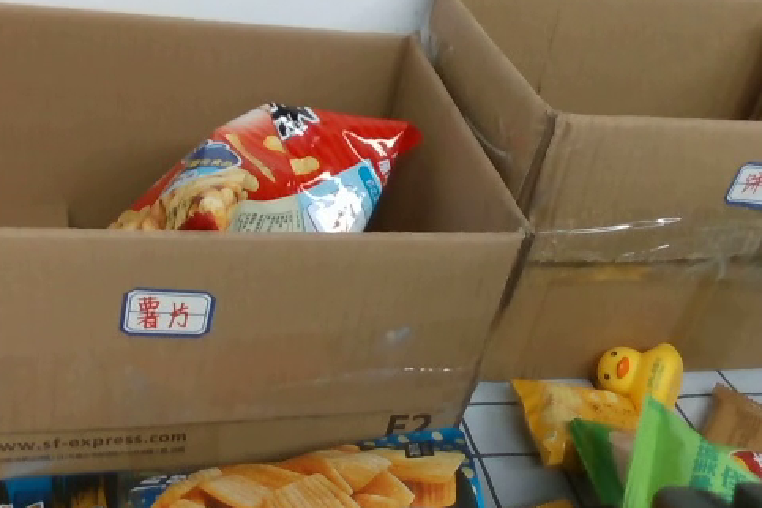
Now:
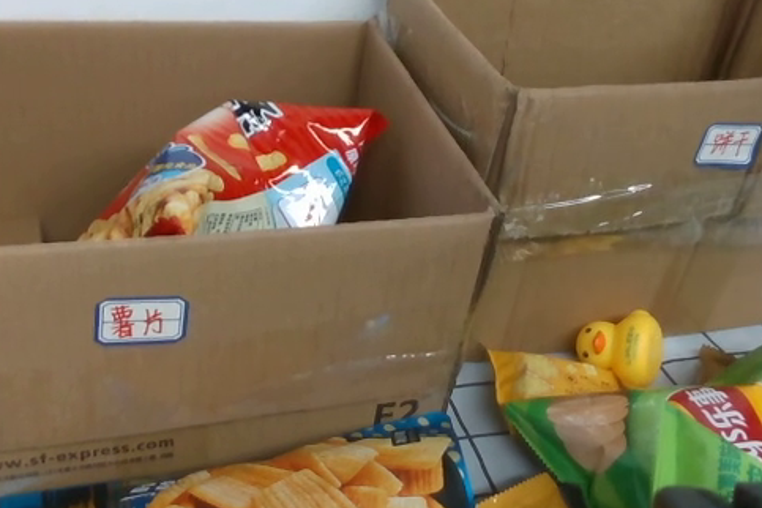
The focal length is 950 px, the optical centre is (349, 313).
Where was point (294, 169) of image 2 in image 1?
[326, 175]
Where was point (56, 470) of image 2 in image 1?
[67, 456]
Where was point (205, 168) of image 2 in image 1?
[241, 167]
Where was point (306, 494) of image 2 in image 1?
[317, 498]
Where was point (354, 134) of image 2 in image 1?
[388, 146]
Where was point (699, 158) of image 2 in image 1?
[730, 196]
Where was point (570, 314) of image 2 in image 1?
[588, 341]
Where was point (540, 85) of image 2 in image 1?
[578, 111]
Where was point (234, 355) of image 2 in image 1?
[254, 355]
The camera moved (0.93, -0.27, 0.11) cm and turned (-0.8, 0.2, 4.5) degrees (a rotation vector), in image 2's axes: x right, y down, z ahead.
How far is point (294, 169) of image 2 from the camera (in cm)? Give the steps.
In image 1: (326, 175)
Lens distortion: small
With the camera's turn undone = (326, 175) rotated by (0.8, -0.2, -4.5) degrees = (311, 164)
Shift in x = 311 - 294 = 17 px
Pixels from centre = 311 - 349 = -38 px
Depth = (focal length · move right - pixels from centre · move ahead) / shift = (950 · 0.93 - (-38) · 0.11) / 17 = (883.5 - (-4.18)) / 17 = 887.68 / 17 = 52.2 cm
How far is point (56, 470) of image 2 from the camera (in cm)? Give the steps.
In image 1: (67, 456)
Lens distortion: small
With the camera's turn undone = (67, 456) rotated by (0.8, -0.2, -4.5) degrees = (76, 464)
Shift in x = 76 - 56 = 20 px
Pixels from centre = 76 - 349 = -273 px
Depth = (focal length · move right - pixels from centre · move ahead) / shift = (950 · 0.93 - (-273) · 0.11) / 20 = (883.5 - (-30.03)) / 20 = 913.53 / 20 = 45.7 cm
